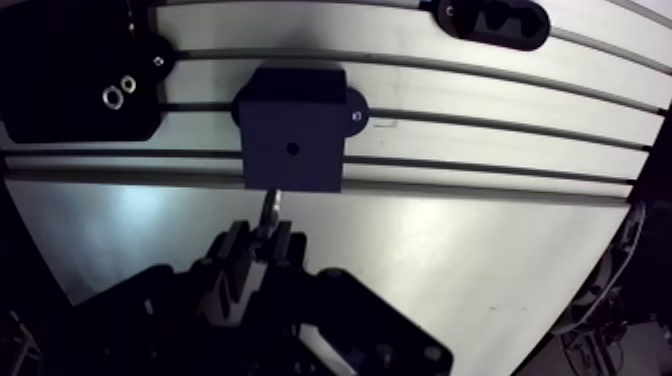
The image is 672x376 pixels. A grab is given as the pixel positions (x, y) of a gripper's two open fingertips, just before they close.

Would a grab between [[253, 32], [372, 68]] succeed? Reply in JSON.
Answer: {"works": false, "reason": "misses"}

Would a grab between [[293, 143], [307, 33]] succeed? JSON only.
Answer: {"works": false, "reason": "finger_hits_object"}

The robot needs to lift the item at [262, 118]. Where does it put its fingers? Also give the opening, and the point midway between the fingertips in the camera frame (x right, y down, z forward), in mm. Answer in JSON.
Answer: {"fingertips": [[242, 75], [356, 109]], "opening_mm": 89, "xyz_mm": [-24, -79, 275]}

